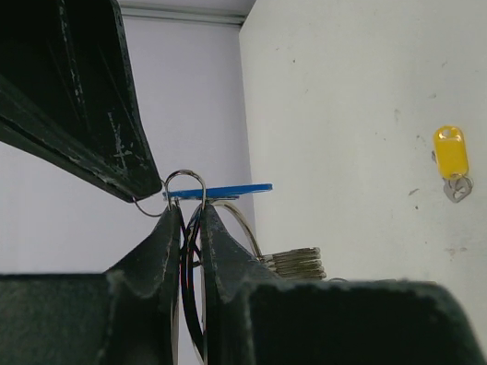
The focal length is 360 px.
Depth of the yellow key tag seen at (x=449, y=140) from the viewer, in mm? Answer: 321 mm.
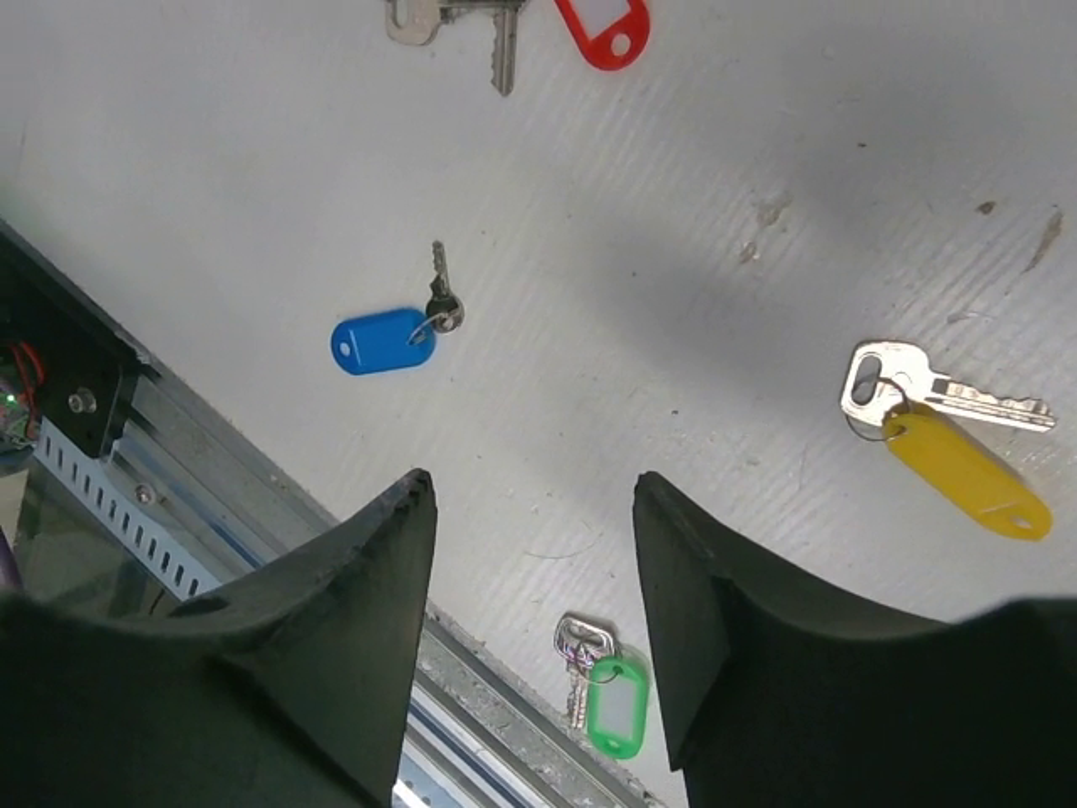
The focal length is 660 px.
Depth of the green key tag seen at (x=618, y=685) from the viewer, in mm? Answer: 250 mm.
